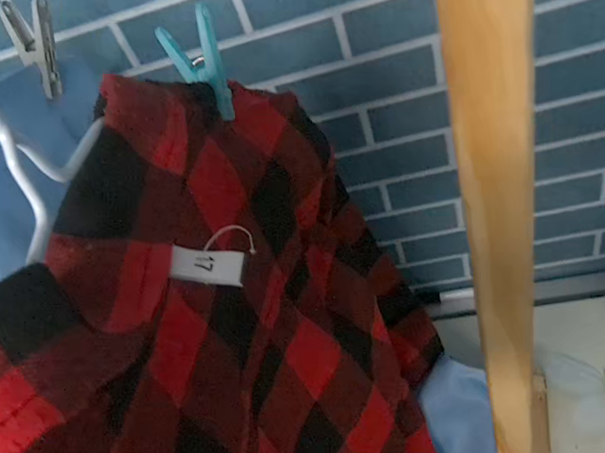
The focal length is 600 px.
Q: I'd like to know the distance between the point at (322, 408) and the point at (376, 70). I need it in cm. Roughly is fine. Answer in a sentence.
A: The segment joining the point at (322, 408) and the point at (376, 70) has a length of 25 cm.
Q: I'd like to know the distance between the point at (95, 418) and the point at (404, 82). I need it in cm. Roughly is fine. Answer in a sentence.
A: The segment joining the point at (95, 418) and the point at (404, 82) has a length of 37 cm.
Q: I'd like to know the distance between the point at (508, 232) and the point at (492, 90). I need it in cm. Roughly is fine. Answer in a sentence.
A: The segment joining the point at (508, 232) and the point at (492, 90) has a length of 5 cm.
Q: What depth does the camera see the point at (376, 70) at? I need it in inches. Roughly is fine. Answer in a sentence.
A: Along the camera's viewing axis, the point at (376, 70) is 18 in out.
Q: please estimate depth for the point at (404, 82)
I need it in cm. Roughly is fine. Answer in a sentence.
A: The camera is separated from the point at (404, 82) by 47 cm.
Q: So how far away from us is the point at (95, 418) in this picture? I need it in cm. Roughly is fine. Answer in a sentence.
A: Along the camera's viewing axis, the point at (95, 418) is 15 cm out.
